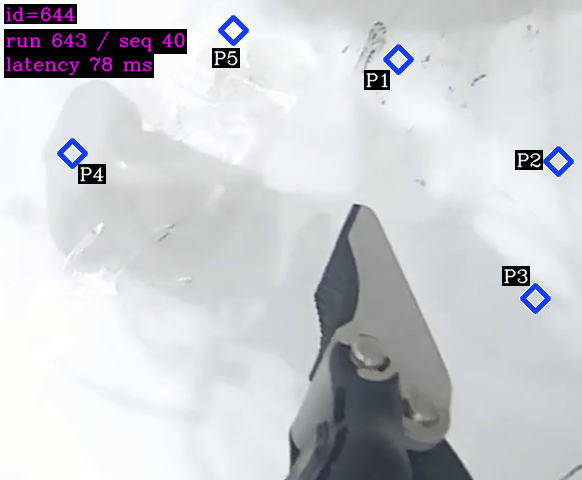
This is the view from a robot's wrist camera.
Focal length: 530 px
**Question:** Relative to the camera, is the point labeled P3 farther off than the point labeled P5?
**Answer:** yes

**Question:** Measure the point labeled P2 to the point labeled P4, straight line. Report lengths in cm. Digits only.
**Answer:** 13.6

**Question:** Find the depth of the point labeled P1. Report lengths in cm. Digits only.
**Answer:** 15.1

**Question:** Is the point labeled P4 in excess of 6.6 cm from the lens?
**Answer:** yes

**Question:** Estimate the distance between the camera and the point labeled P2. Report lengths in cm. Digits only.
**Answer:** 16.0

